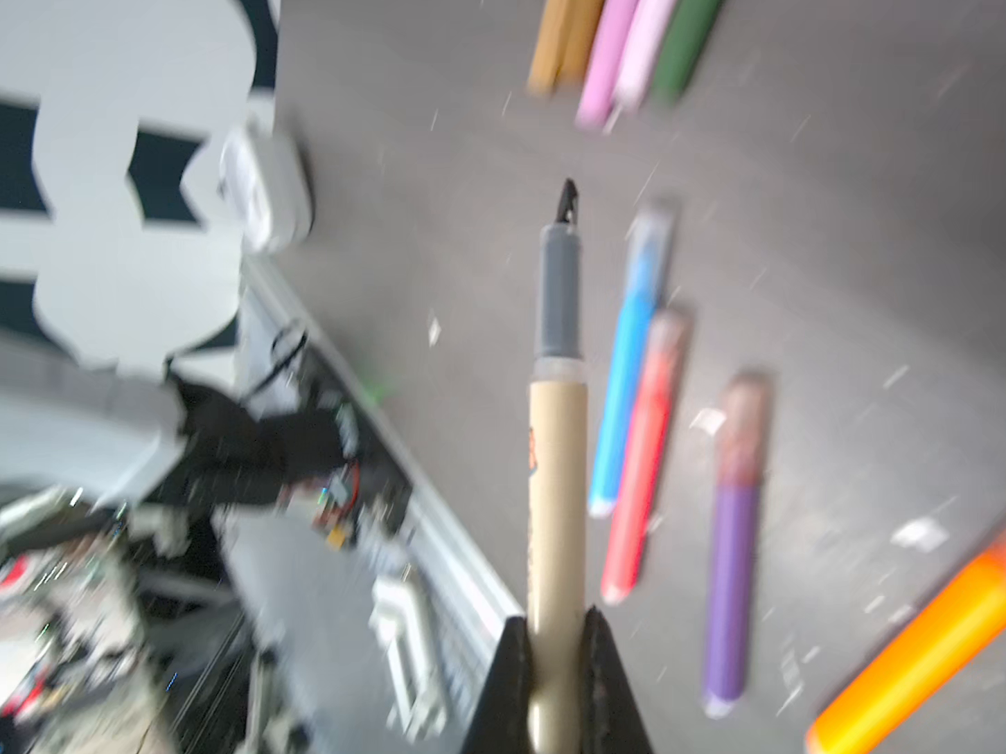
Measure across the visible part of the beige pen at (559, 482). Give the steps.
True span ~ 1.0 cm
Opposite edges: (529, 482), (586, 482)
Apparent span = 586 - 529 = 57 px
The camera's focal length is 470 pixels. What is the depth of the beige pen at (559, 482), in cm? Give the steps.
Distance = focal length * true span / apparent span = 470 * 1.0 / 57 = 8.2 cm
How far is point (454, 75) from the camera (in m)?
0.280
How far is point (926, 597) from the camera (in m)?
0.156
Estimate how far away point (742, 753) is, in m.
0.209
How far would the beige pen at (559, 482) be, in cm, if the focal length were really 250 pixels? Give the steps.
Distance = focal length * true span / apparent span = 250 * 1.0 / 57 = 4.4 cm
